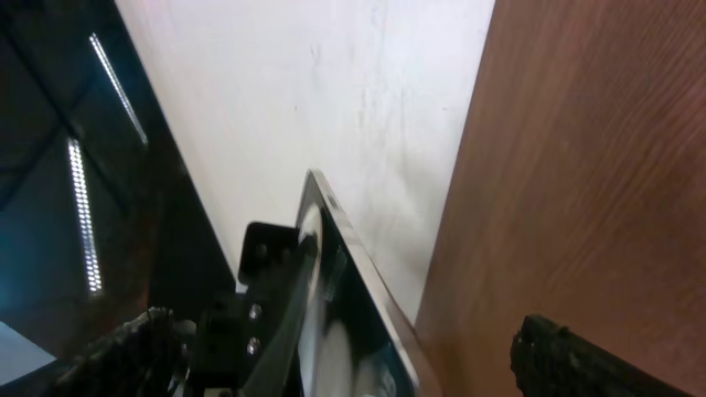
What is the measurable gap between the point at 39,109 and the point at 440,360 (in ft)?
7.317

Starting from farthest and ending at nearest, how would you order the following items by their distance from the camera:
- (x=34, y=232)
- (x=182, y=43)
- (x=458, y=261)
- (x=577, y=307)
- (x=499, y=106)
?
1. (x=34, y=232)
2. (x=458, y=261)
3. (x=499, y=106)
4. (x=182, y=43)
5. (x=577, y=307)

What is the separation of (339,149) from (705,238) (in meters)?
0.371

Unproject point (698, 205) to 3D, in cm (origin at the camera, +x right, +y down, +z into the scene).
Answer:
(21.4, 0.5, 21.8)

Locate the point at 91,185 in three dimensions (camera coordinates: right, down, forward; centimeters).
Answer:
(-153.8, -6.7, 211.0)

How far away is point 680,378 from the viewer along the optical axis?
9.62 inches

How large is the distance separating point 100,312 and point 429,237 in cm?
287.8

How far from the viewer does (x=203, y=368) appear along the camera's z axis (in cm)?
18.4

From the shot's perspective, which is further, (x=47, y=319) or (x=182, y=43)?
(x=47, y=319)

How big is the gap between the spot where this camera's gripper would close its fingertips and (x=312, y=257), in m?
0.072

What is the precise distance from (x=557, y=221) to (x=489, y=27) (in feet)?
0.764

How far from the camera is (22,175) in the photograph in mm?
1950

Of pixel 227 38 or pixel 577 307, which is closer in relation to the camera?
pixel 577 307

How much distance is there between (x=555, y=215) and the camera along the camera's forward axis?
34.5cm

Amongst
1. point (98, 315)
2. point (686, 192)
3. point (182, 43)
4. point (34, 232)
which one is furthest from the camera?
point (98, 315)

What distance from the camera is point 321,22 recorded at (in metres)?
0.373

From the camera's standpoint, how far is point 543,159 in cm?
35.2

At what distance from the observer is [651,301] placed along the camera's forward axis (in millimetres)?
257

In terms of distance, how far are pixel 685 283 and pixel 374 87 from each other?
0.338m

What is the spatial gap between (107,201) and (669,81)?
259.9 centimetres

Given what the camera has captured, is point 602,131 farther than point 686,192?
Yes

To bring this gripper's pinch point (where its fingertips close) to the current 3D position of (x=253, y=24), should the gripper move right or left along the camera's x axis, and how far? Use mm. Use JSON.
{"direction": "left", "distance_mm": 98}

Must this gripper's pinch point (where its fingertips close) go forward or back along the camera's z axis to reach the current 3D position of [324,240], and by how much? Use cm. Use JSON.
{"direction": "forward", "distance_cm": 6.6}

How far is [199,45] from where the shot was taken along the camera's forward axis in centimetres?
37.0

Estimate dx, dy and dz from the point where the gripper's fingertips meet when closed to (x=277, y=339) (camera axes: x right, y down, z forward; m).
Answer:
(-0.033, 0.031, 0.070)

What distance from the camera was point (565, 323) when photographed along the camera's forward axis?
35.2 cm

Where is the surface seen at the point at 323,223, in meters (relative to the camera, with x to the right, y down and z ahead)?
(-0.012, 0.012, 0.166)
